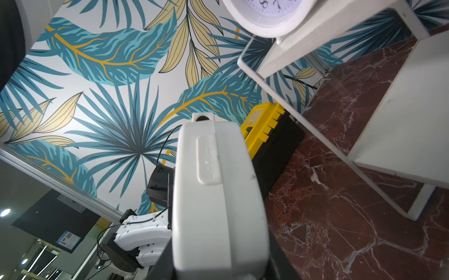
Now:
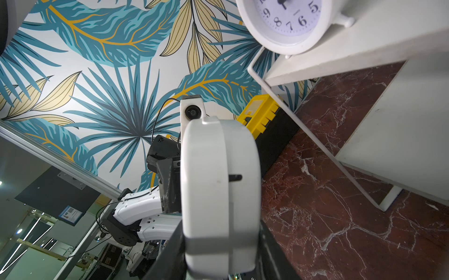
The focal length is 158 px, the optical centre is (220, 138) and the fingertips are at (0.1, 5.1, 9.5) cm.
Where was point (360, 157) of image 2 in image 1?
[374, 155]
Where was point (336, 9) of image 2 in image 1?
out of view
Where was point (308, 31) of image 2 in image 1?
[298, 4]
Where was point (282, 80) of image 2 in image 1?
[275, 66]
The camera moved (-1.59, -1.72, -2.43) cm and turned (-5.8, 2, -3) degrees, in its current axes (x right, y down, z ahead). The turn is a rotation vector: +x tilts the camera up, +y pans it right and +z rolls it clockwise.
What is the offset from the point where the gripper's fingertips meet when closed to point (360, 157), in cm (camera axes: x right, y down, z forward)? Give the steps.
In image 1: (374, 155)
Lens distortion: small
Corrected for the turn = (374, 155) rotated by (5.8, -2, 3) degrees = (362, 146)
Disparity in y = 146 − 157 = -11 px
Pixels from centre = 146 − 138 = 8 px
Depth = (focal length × move down − pixels from centre × move ahead) / disparity = (158 × (-1.72) − 8 × (-2.43)) / (-11) = (-271.76 − (-19.44)) / (-11) = -252.32 / (-11) = 22.9 cm
Right of the camera = (x − centre x) × depth / focal length = (360 − 220) × 22.9 / 158 = 20.3 cm
Down from the camera = (y − centre y) × depth / focal length = (157 − 138) × 22.9 / 158 = 2.8 cm
From the fingertips = (right, down, depth) − fingertips = (20.3, 2.8, 22.9) − (0.1, 5.1, 9.5) = (20.2, -2.3, 13.4) cm
Between the fingers? no
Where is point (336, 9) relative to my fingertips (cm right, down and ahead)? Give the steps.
In image 1: out of view, so can't triangulate
Depth by eye ≈ 10.8 cm
Right of the camera ≈ 8.0 cm
Down from the camera ≈ -8.2 cm
From the fingertips = (right, down, depth) − fingertips = (8.0, -8.2, 10.8) − (0.1, 5.1, 9.5) = (7.9, -13.3, 1.3) cm
Between the fingers? no
